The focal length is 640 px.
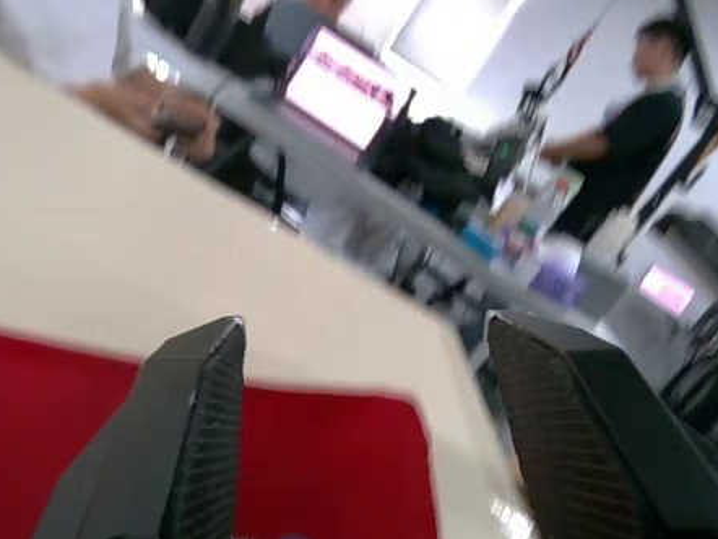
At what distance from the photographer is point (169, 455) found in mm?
61

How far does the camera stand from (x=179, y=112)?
3.151 ft

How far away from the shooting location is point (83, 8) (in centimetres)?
85.6

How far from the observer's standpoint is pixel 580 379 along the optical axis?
0.235 ft

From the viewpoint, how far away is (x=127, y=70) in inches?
40.31

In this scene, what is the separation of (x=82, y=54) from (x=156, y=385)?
3.089ft

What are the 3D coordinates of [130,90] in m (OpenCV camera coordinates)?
(-0.359, -0.282, 0.976)

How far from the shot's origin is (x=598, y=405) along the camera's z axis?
2.69 inches

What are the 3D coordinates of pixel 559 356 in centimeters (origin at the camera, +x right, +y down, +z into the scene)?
(2.4, 1.0, 7.7)

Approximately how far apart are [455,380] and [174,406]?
1.639 feet

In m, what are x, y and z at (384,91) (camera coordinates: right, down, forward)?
(0.058, -0.421, 1.522)

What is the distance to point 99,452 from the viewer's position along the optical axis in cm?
6.2

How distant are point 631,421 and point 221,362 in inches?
1.88

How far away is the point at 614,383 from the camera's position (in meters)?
0.072

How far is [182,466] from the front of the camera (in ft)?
0.198
